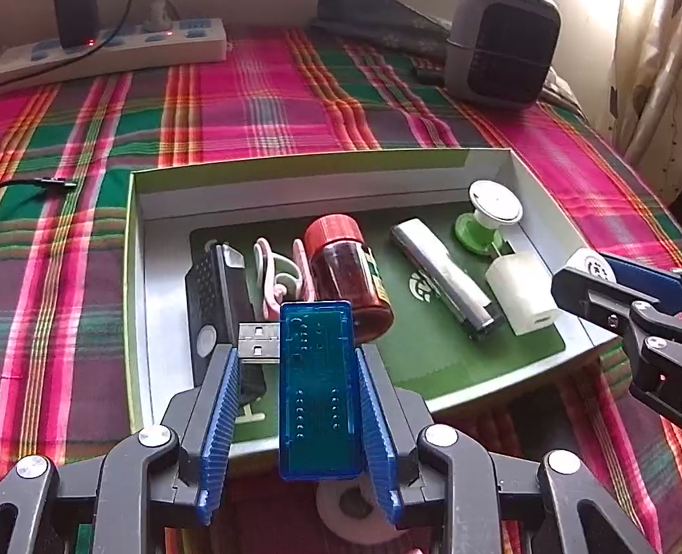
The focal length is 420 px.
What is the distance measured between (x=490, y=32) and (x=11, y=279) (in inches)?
16.60

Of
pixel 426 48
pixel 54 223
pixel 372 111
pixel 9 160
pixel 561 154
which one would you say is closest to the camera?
pixel 54 223

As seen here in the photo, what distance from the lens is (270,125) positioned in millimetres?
293

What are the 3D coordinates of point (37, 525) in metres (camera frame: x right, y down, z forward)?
(-0.049, 0.043, 0.046)

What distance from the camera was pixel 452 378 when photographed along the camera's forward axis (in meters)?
0.188

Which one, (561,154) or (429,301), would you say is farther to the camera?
(561,154)

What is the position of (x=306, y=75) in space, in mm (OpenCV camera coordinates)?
(-29, -192, 362)

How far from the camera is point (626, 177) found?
0.373 m

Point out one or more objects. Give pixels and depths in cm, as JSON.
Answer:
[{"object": "blue USB module", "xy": [318, 392], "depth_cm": 11.0}]

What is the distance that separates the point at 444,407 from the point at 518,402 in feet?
0.235

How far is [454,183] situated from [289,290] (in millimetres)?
144

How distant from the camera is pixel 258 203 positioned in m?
0.225

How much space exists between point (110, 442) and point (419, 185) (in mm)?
221

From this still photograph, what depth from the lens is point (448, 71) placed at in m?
0.368

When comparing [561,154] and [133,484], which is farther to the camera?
[561,154]

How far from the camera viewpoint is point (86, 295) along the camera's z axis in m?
0.178

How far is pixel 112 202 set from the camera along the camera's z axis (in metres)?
0.216

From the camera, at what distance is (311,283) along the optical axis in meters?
0.183
